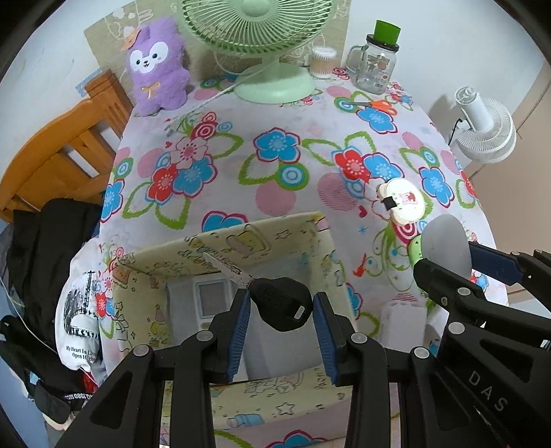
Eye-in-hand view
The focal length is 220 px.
The z-distance from the camera to the spot at pixel 295,286 is 12 centimeters.
The distance of the white remote seen at 212,300 from the open patterned box seen at 242,237 is about 9 centimeters.
The distance between the lens and the black-headed key seen at 280,307 is 11 centimeters.
Of the white remote seen at 212,300 and the open patterned box seen at 242,237, the more remote from the camera is the white remote.
The spot at pixel 124,271 appears at a camera distance of 16 centimeters.
